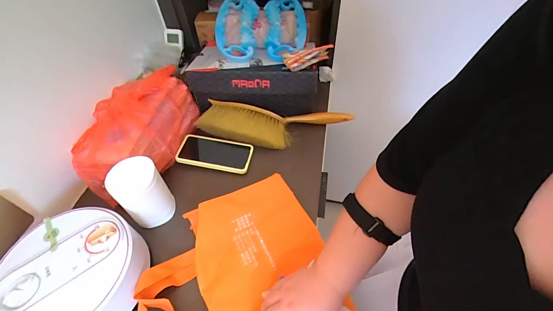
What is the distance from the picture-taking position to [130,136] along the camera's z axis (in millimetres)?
537

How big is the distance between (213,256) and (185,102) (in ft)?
1.203

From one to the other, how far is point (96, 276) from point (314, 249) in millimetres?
345

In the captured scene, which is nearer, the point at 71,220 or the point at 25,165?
the point at 71,220

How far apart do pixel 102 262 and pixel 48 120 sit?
0.645m

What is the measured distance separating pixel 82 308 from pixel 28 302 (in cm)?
7.4

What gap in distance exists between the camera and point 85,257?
1.341 ft

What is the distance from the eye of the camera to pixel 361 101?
916mm

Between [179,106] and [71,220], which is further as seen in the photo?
[179,106]

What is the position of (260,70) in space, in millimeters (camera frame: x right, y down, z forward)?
(-38, -202, 642)

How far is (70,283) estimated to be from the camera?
1.277 feet

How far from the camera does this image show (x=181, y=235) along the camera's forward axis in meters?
0.531

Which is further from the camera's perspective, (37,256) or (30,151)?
(30,151)

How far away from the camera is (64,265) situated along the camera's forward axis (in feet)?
1.321

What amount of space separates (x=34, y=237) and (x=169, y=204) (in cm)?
20.9

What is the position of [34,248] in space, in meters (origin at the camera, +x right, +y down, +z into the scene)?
(-0.379, 0.146, 0.426)

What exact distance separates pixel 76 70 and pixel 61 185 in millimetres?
382

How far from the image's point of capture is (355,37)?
77.2cm

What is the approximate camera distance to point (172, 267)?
1.536 feet

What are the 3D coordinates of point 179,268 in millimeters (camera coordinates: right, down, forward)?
(-170, 197, 475)

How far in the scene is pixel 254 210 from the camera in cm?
51.8

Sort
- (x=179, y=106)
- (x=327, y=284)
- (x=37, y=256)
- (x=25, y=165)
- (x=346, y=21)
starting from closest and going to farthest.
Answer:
(x=327, y=284)
(x=37, y=256)
(x=179, y=106)
(x=346, y=21)
(x=25, y=165)

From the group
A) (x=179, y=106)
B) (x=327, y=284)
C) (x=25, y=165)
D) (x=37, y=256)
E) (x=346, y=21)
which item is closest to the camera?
(x=327, y=284)
